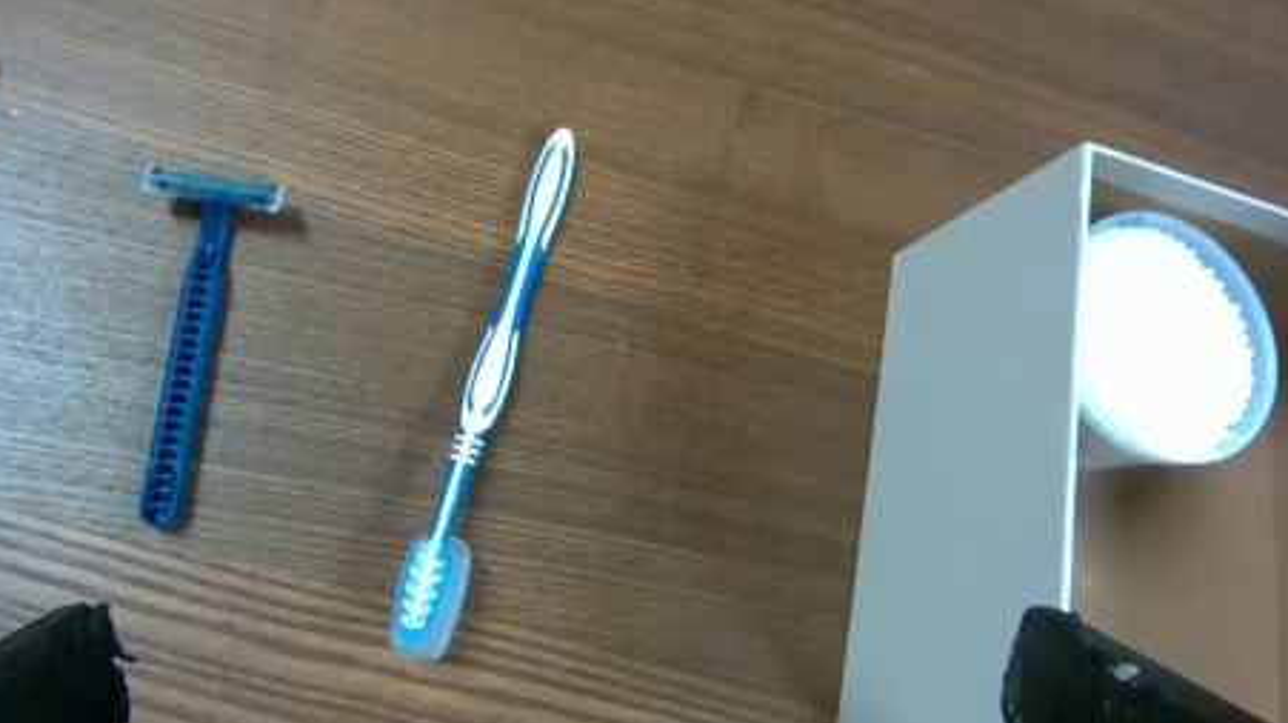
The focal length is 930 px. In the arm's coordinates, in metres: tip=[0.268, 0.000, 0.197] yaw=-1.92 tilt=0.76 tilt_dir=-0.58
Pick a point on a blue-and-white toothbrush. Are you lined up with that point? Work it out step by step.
Blue-and-white toothbrush: pixel (435, 578)
Going straight down, the gripper lands at: (424, 613)
Error right in the picture ≈ 0.003 m
Error up in the picture ≈ 0.010 m
Picture right, in the arm's axes = (cos(yaw), sin(yaw)) = (cos(-1.92), sin(-1.92)) = (-0.342, -0.940)
Picture up, in the arm's axes = (-sin(yaw), cos(yaw)) = (0.940, -0.342)
Move = error right × picture right + error up × picture up = 0.003 × (-0.342, -0.940) + 0.010 × (0.940, -0.342) = (0.008, -0.006) m
New position = tip + move = (0.268, 0.000) + (0.008, -0.006) = (0.276, -0.006) m
Distance to move = √(0.008² + (-0.006)²) = 0.010 m
Lined up (within 0.02 m)? 0.010 < 0.02, so yes
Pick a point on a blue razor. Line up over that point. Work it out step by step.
Blue razor: pixel (218, 192)
Going straight down, the gripper lands at: (424, 613)
Error right in the picture ≈ -0.073 m
Error up in the picture ≈ 0.129 m
Picture right, in the arm's axes = (cos(yaw), sin(yaw)) = (cos(-1.92), sin(-1.92)) = (-0.342, -0.940)
Picture up, in the arm's axes = (-sin(yaw), cos(yaw)) = (0.940, -0.342)
Move = error right × picture right + error up × picture up = -0.073 × (-0.342, -0.940) + 0.129 × (0.940, -0.342) = (0.146, 0.025) m
New position = tip + move = (0.268, 0.000) + (0.146, 0.025) = (0.414, 0.025) m
Distance to move = √(0.146² + 0.025²) = 0.148 m
Lined up to begin with (within 0.02 m)? 0.148 ≥ 0.02, so no
